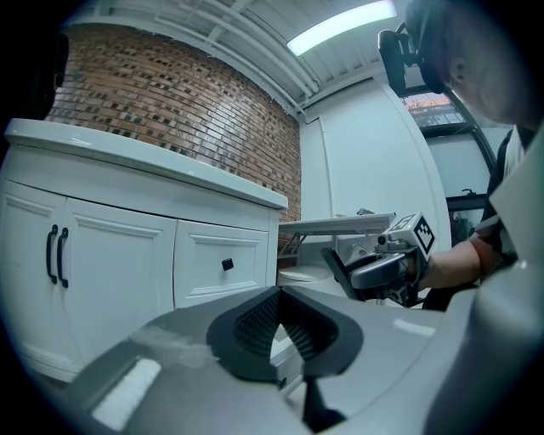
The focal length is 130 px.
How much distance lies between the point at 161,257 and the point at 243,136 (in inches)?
40.86

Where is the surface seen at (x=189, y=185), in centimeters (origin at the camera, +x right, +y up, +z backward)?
(-21.7, 8.7, -29.4)

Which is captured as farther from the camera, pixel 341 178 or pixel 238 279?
pixel 341 178

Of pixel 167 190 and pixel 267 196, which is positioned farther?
pixel 267 196

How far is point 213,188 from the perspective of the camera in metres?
0.325

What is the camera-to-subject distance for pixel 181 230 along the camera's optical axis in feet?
0.905

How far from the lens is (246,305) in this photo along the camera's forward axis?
0.073 meters

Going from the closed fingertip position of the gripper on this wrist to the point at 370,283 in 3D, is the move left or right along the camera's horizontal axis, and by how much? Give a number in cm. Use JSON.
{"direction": "right", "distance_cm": 12.8}

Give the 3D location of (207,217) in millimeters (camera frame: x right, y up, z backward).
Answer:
(-178, 5, -326)

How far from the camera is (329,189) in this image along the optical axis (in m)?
1.189

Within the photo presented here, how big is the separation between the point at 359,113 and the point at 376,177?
2.779 feet

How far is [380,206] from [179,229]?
1258mm

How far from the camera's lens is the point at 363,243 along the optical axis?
2.825ft

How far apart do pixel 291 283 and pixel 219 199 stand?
63.8 cm

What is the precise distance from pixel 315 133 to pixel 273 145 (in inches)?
26.28

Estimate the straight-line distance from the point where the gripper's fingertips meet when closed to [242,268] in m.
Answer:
0.308

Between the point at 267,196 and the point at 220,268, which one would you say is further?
the point at 267,196

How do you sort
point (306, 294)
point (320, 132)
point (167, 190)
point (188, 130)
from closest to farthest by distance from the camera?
point (306, 294) → point (167, 190) → point (188, 130) → point (320, 132)

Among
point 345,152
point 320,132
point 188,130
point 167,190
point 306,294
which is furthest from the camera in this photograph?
point 320,132

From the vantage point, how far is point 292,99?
1.318m

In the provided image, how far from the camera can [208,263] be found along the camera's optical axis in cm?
31.5

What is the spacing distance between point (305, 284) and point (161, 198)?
29.61 inches

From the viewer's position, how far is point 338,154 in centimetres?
116.5

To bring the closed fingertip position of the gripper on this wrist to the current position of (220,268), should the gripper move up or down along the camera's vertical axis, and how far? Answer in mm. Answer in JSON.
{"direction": "down", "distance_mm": 90}

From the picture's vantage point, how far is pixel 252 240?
40.8 centimetres

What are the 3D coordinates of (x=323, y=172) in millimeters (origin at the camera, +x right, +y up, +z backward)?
(527, 494, -1257)

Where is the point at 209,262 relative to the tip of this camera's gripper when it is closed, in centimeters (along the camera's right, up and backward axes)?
(-18.1, -6.4, -20.7)
